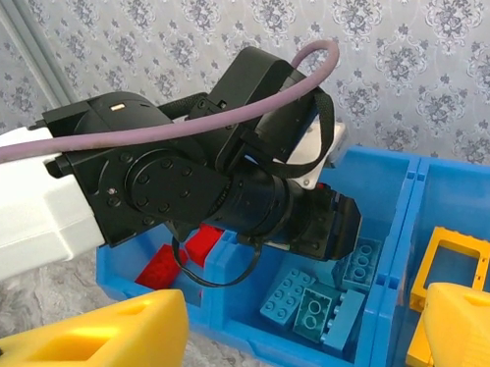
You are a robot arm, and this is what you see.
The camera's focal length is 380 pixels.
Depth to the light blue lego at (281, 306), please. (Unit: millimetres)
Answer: 408 millimetres.
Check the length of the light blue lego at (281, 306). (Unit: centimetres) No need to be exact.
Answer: 6 centimetres.
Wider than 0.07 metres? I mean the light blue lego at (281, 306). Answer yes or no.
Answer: No.
